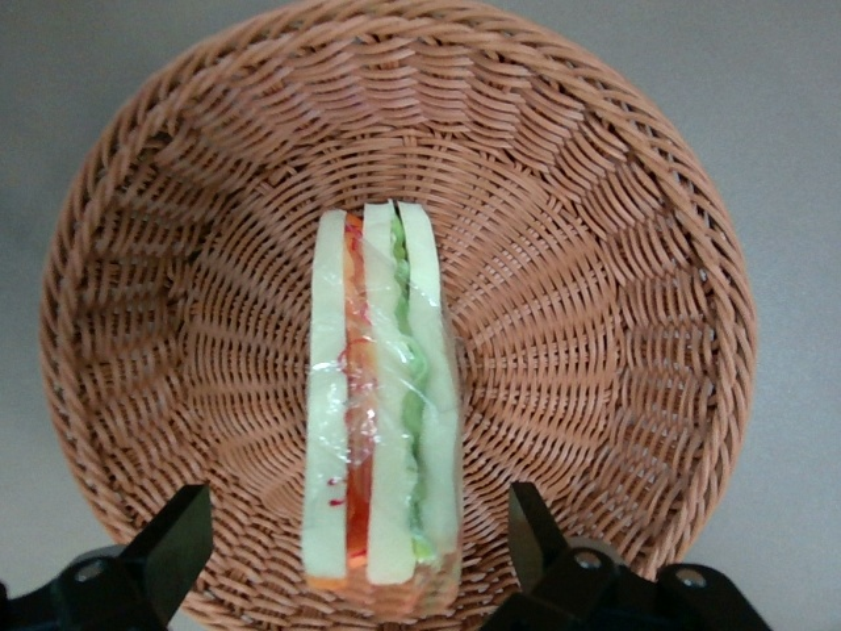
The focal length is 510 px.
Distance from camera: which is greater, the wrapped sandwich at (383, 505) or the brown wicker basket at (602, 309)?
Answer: the brown wicker basket
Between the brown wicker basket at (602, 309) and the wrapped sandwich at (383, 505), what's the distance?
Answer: 13.9 cm
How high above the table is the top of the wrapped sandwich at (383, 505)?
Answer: 11.7 cm
